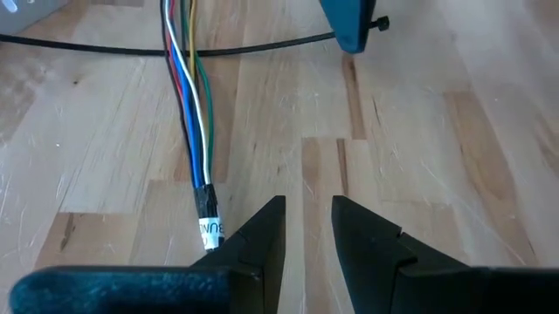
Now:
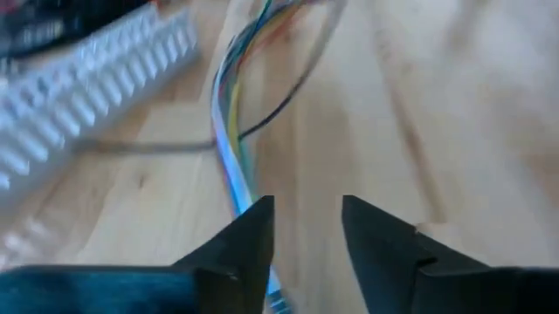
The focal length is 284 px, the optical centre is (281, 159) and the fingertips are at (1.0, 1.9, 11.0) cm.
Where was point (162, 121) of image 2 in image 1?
[102, 21]
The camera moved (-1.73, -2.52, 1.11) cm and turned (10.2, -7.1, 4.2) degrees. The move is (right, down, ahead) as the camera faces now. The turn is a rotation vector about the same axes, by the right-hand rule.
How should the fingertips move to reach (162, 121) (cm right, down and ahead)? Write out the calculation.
Match in image 1: (102, 21)
Lens distortion: small
Corrected for the turn = (102, 21) rotated by (-10.2, 7.1, -4.2) degrees = (150, 96)
Shift in y = 96 - 121 = -25 px
Pixels from centre = 96 - 159 = -63 px
Depth = (focal length × move down - pixels from centre × move ahead) / shift = (284 × (-2.52) - (-63) × 1.11) / (-25) = (-715.68 - (-69.93)) / (-25) = -645.75 / (-25) = 25.8 cm
Right of the camera = (x - centre x) × depth / focal length = (162 - 281) × 25.8 / 284 = -10.8 cm
Down from the camera = (y - centre y) × depth / focal length = (121 - 159) × 25.8 / 284 = -3.5 cm
From the fingertips = (right, down, depth) - fingertips = (-10.8, -3.5, 25.8) - (1.0, 1.9, 11.0) = (-11.8, -5.4, 14.8) cm
If I closed now, would that point be between the fingertips? no
